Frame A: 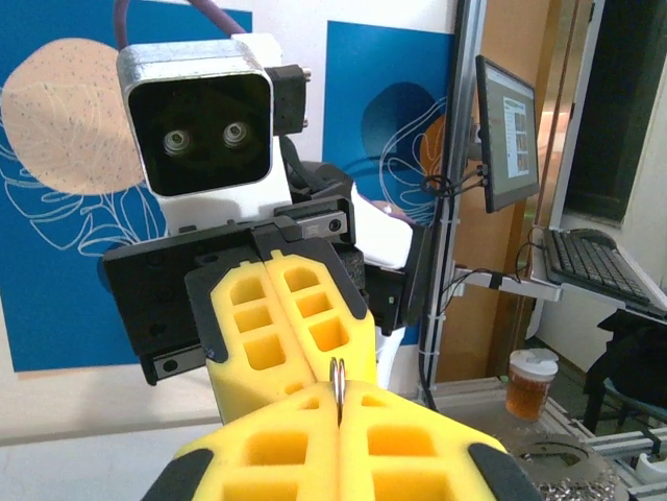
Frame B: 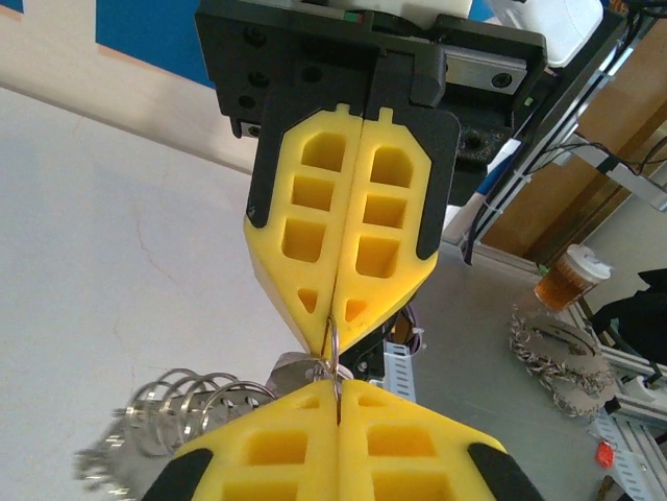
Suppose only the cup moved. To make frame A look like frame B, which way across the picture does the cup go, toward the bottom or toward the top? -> toward the top
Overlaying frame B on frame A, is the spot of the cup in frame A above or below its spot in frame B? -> below
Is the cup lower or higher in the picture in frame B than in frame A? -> higher
